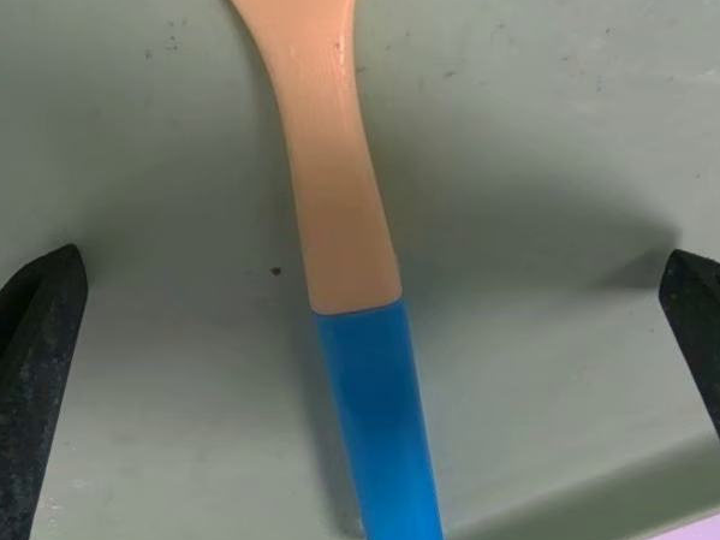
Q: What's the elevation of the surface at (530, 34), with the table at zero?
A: 0.000 m
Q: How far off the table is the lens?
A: 0.100 m
